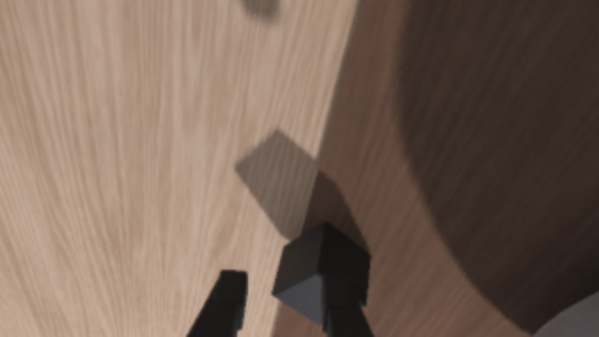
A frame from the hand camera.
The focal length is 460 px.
Along the gripper's own axes, the surface at (x=135, y=96) is offset from the fingertips by 51 mm left, 48 mm up and 43 mm forward.
Measured at the fingertips, my distance to the cube located at (x=312, y=263) is 29 mm.
